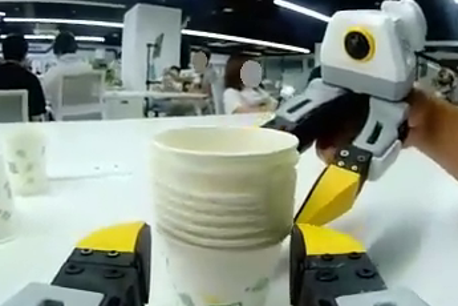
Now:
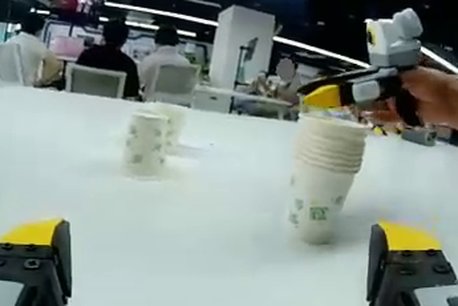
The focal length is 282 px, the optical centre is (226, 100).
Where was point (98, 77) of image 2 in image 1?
[0, 100]
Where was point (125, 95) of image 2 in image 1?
[31, 114]
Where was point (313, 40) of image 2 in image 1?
[222, 28]
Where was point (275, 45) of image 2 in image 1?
[184, 39]
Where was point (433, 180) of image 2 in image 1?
hidden
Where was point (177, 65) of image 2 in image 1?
[78, 74]
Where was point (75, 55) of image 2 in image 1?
out of view
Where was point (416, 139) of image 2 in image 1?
hidden
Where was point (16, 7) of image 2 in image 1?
out of view
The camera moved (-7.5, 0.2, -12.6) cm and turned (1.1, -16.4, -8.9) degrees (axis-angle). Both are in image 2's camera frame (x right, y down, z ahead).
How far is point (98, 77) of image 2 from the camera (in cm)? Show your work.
Same point in image 1: (0, 100)
Lens distortion: too large to triangulate
Estimated depth ~ 186.7 cm
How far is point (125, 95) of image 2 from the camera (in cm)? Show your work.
Same point in image 1: (31, 114)
Lens distortion: too large to triangulate
Estimated depth ~ 213.5 cm
